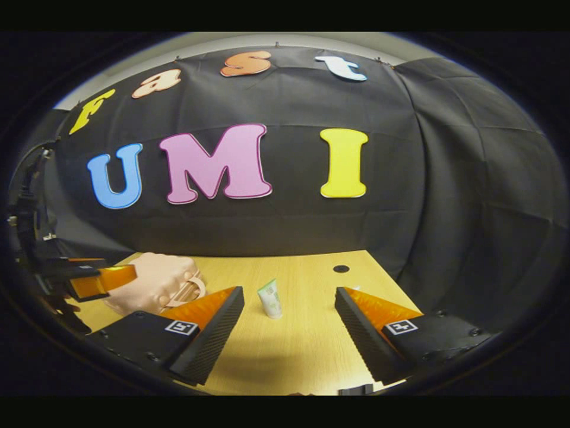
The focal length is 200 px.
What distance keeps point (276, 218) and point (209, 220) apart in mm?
245

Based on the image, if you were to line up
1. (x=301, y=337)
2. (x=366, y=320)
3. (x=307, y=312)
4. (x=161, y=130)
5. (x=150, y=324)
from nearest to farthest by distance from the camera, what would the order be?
1. (x=150, y=324)
2. (x=366, y=320)
3. (x=301, y=337)
4. (x=307, y=312)
5. (x=161, y=130)

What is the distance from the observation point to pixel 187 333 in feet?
0.21

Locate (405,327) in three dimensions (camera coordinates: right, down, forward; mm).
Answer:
(60, 64, 63)

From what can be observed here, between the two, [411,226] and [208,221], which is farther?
[411,226]

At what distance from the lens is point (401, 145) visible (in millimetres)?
634

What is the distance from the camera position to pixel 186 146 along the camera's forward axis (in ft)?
1.77

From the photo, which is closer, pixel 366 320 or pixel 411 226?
pixel 366 320

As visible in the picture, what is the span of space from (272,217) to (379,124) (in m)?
0.59

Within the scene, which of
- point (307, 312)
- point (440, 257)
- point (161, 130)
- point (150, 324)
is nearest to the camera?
point (150, 324)

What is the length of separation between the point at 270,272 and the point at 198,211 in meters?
0.35

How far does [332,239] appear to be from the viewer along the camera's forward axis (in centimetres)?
71.6

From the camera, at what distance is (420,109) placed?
593mm

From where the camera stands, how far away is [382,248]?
75.5 cm

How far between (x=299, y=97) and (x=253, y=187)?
40.1 centimetres

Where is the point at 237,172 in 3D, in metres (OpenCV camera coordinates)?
(-0.152, -0.152, 0.588)

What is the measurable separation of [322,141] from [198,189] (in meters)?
0.46

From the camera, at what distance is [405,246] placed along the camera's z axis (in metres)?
0.77

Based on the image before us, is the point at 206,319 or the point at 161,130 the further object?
the point at 161,130

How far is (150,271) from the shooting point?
413 millimetres

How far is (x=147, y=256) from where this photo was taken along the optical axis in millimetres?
505

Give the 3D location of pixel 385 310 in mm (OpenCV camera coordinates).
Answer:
(64, 69, 93)

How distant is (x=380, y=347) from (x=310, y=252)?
683mm
